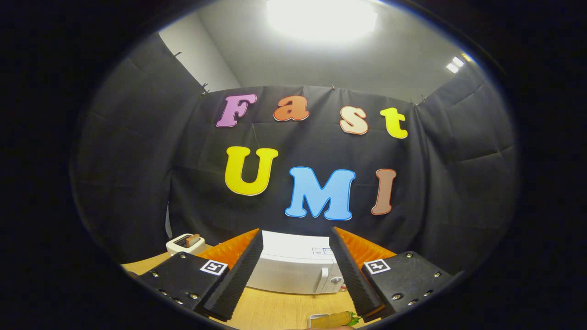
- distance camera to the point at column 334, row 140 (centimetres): 81.5
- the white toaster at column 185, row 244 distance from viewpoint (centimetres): 45.1
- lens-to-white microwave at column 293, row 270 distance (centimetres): 40.1
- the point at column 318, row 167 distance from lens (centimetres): 77.9
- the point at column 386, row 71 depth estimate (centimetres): 140.6
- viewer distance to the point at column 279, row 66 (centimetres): 173.6
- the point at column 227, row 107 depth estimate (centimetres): 93.1
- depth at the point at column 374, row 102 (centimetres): 88.9
